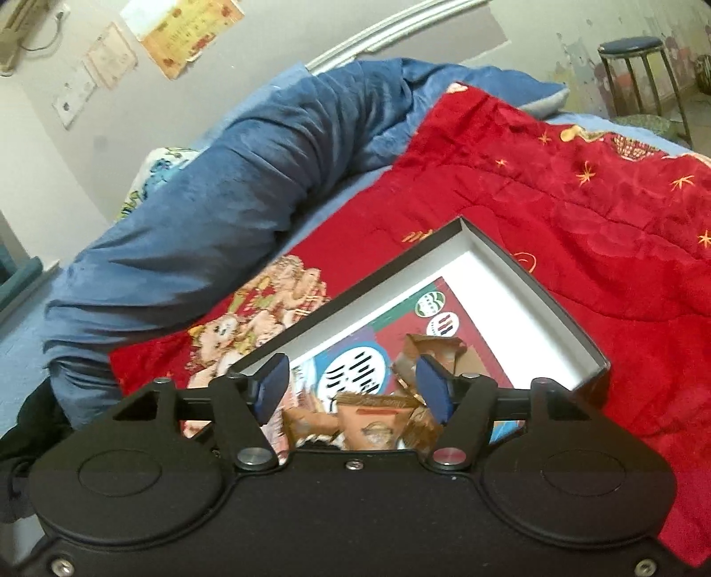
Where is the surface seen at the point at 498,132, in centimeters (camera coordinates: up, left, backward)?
(23.9, -23.5, -46.4)

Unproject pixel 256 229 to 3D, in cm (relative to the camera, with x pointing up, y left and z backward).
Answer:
(10.7, 20.5, -67.2)

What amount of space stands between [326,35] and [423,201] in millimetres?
889

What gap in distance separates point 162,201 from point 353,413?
0.615 meters

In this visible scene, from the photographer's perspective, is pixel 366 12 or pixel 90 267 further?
pixel 366 12

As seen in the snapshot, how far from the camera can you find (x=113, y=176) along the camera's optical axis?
43.79 inches

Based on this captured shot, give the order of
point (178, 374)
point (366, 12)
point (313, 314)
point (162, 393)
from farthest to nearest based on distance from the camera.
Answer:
1. point (366, 12)
2. point (178, 374)
3. point (313, 314)
4. point (162, 393)

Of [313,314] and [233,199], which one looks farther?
[233,199]

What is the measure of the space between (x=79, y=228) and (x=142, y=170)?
45.4 cm

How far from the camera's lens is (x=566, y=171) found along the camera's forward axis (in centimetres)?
31.6

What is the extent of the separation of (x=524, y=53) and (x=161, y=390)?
4.639ft

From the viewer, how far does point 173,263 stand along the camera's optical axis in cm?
61.9

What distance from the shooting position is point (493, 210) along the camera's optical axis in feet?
1.160

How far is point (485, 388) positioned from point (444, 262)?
0.249m

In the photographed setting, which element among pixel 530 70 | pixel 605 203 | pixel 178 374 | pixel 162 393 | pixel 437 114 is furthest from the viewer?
pixel 530 70

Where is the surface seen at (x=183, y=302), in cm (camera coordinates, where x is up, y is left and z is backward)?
(-4.8, 36.2, -64.1)

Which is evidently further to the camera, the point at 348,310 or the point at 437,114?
the point at 437,114

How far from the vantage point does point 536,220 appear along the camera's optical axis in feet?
0.975

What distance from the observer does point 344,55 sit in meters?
0.953

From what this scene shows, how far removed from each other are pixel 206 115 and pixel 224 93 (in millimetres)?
107

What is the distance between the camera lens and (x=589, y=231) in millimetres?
237

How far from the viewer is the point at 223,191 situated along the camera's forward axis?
0.611m

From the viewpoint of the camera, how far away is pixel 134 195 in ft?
3.405
